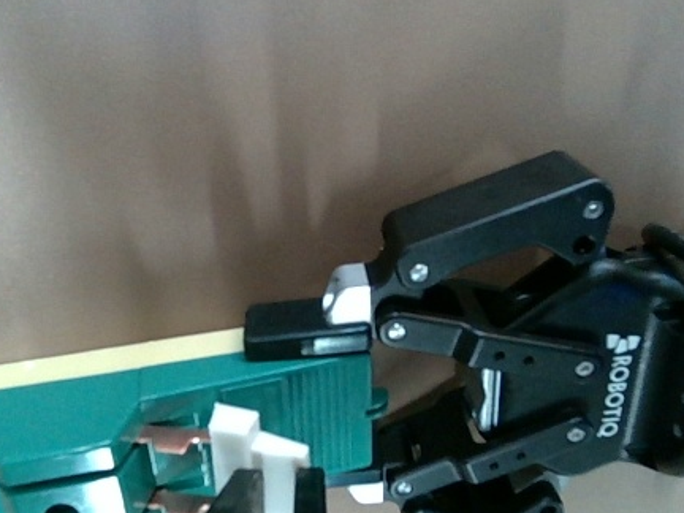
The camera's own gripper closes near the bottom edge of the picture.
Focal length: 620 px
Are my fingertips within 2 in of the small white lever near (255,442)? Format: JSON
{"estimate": true}
